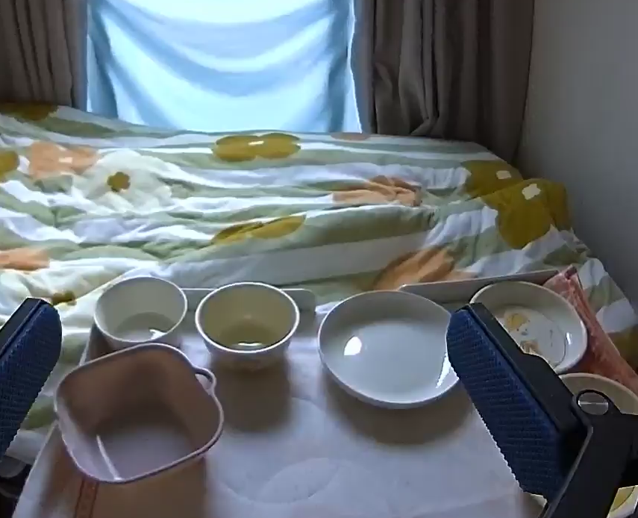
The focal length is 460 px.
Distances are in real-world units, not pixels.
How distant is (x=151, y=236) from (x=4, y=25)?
3.667ft

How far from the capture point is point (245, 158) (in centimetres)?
145.2

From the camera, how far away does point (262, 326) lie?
0.588 m

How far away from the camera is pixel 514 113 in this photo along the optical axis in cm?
158.1

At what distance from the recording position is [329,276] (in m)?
0.947

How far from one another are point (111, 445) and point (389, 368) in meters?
0.339

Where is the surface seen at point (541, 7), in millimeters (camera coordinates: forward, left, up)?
(1425, -893, 904)

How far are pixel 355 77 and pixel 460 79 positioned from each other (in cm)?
40.7

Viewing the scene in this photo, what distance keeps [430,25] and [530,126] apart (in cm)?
59.2

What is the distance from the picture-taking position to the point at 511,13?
1.378 meters

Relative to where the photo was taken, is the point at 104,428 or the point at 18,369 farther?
the point at 104,428

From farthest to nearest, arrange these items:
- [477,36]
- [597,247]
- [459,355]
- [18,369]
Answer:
1. [477,36]
2. [597,247]
3. [459,355]
4. [18,369]

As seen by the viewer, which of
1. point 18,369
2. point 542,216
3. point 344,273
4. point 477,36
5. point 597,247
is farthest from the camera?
point 477,36

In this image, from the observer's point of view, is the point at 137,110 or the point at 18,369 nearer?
the point at 18,369

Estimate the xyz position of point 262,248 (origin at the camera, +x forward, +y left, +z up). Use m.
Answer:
(0.937, 0.115, 0.022)

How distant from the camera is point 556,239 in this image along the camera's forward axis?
105.3 cm

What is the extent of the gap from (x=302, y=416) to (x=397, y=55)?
141.2 cm

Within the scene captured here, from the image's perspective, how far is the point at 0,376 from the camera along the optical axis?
76 millimetres

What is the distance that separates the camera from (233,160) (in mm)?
1448

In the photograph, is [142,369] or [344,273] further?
[344,273]

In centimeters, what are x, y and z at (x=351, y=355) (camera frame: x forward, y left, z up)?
(59.0, -4.3, -12.6)

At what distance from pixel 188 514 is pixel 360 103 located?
63.03 inches

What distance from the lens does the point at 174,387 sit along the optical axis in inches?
18.29
